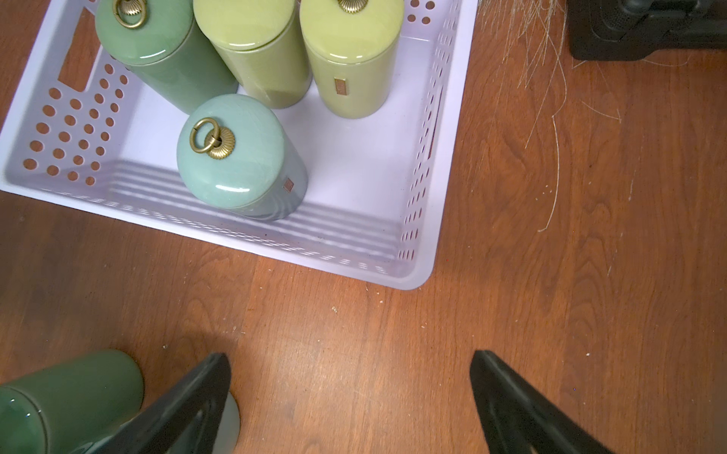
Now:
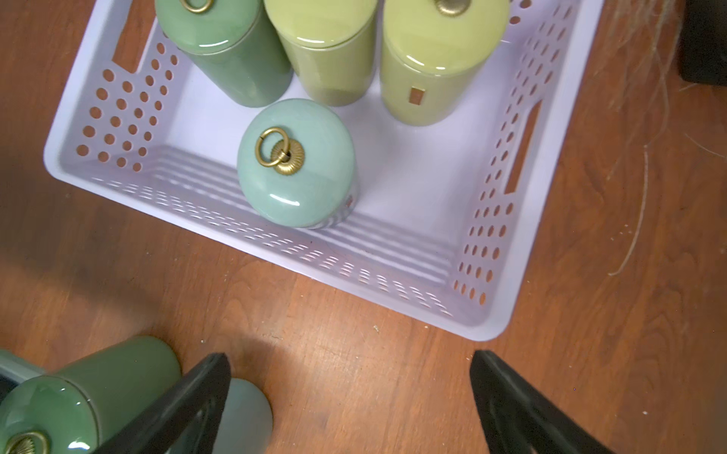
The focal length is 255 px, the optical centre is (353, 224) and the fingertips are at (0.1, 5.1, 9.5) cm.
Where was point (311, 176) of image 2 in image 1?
[243, 158]
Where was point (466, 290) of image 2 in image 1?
[404, 255]
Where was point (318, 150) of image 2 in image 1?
[248, 135]
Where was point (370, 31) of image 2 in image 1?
[297, 39]
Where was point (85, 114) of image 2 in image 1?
[31, 130]
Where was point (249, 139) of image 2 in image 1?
[185, 132]
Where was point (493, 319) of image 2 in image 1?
[418, 267]
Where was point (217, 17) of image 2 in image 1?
[152, 30]
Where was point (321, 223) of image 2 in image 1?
[265, 208]
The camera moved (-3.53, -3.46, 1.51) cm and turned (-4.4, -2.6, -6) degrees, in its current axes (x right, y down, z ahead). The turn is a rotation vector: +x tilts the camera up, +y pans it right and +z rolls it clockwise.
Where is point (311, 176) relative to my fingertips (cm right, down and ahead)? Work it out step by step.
Same point in image 1: (243, 158)
Lens distortion: small
Without the rotation = (243, 158) rotated by (4.4, 2.6, 6) degrees = (262, 127)
Shift in x = 262 - 311 = -49 px
Pixels from centre = 262 - 353 = -91 px
Depth = (focal length · move right - pixels from centre · move ahead) / shift = (255 · (-3.53) - (-91) · 1.51) / (-49) = (-900.15 - (-137.41)) / (-49) = -762.74 / (-49) = 15.6 cm
Right of the camera ≈ -2.6 cm
Down from the camera ≈ -2.7 cm
Offset = (right, down, depth) - fingertips = (-2.6, -2.7, 15.6) - (0.1, 5.1, 9.5) = (-2.7, -7.8, 6.1) cm
Between the fingers? no
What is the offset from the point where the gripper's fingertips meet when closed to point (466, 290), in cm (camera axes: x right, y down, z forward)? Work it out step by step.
Same point in image 1: (404, 255)
Lens distortion: small
Without the rotation = (404, 255) rotated by (4.4, 2.6, 6) degrees = (413, 241)
Shift in x = 413 - 466 = -53 px
Pixels from centre = 413 - 353 = 60 px
Depth = (focal length · move right - pixels from centre · move ahead) / shift = (255 · (-3.53) - 60 · 1.51) / (-53) = (-900.15 - 90.6) / (-53) = -990.75 / (-53) = 18.7 cm
Right of the camera ≈ 8.3 cm
Down from the camera ≈ 4.6 cm
Offset = (right, down, depth) - fingertips = (8.3, 4.6, 18.7) - (0.1, 5.1, 9.5) = (8.2, -0.5, 9.2) cm
Between the fingers? no
